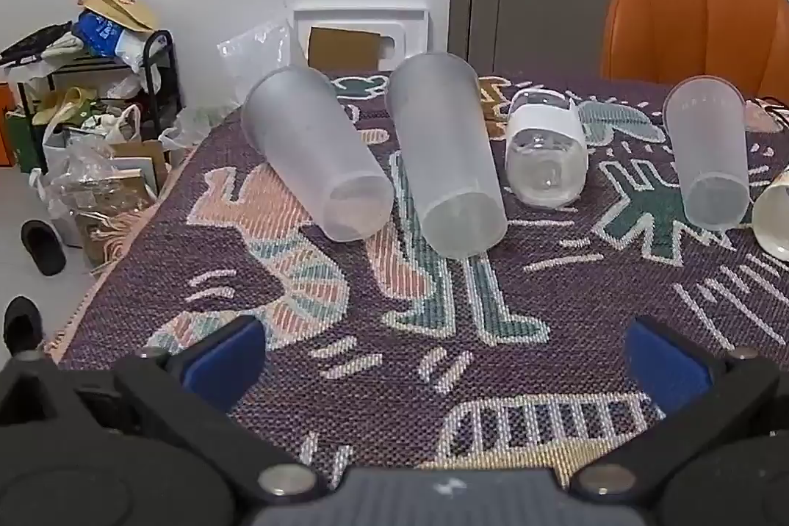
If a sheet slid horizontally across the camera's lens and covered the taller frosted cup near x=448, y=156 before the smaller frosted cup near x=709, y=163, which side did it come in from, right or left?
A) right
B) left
B
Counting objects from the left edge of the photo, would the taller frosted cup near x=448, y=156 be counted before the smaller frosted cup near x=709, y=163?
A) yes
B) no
A
